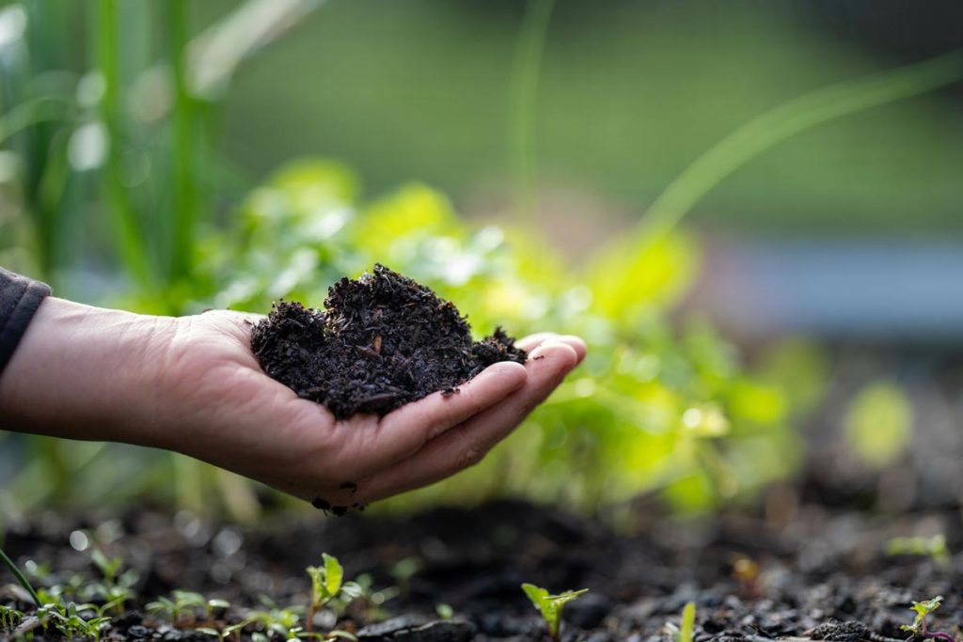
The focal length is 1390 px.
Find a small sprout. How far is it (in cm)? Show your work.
Pixel: (186, 606)
Edge pixels: (147, 607), (230, 605)
Apparent size = sqrt((230 - 147)**2 + (607 - 605)**2) = 83 px
True size ~ 3.0 cm
Distance = focal length * true size / apparent size = 1390 * 3.0 / 83 = 50.2 cm
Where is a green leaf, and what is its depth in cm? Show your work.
Pixel: (879, 424)
Edge pixels: (875, 469), (884, 382)
Apparent size = sqrt((884 - 875)**2 + (469 - 382)**2) = 87 px
True size ~ 5.2 cm
Distance = focal length * true size / apparent size = 1390 * 5.2 / 87 = 83.1 cm
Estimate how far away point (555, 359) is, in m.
0.479
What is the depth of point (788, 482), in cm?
82.0
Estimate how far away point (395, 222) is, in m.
0.678
